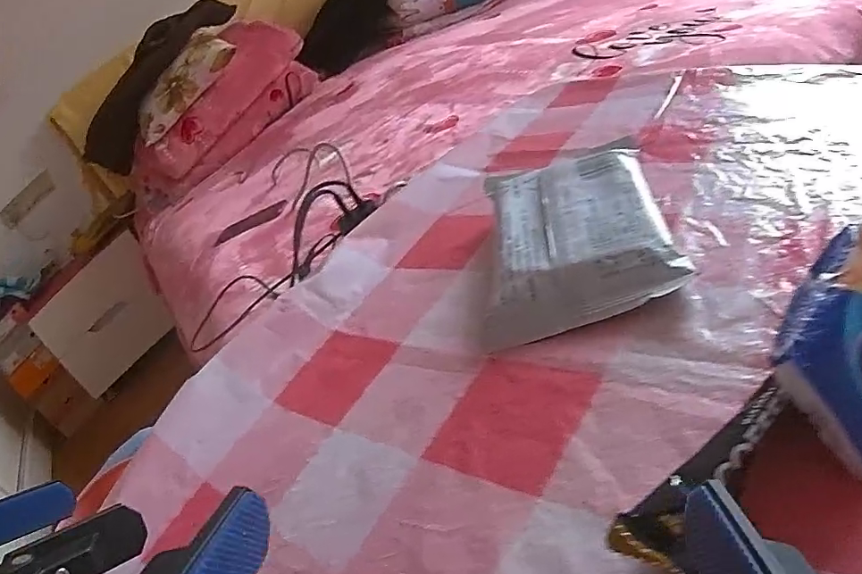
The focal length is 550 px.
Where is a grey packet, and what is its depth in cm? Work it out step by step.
Location: (576, 242)
Opposite edges: (489, 267), (662, 216)
Apparent size = √((662 − 489)² + (267 − 216)²) = 180 px
Actual size ≈ 8.7 cm
Distance from the camera = focal length × actual size ÷ apparent size = 550 × 8.7 ÷ 180 = 26.6 cm
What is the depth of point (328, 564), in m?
0.191
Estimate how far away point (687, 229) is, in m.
0.259
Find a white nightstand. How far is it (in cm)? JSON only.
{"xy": [94, 322], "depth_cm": 155.2}
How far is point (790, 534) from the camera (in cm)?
13.6
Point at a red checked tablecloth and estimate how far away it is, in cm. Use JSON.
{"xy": [478, 429], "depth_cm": 21.5}
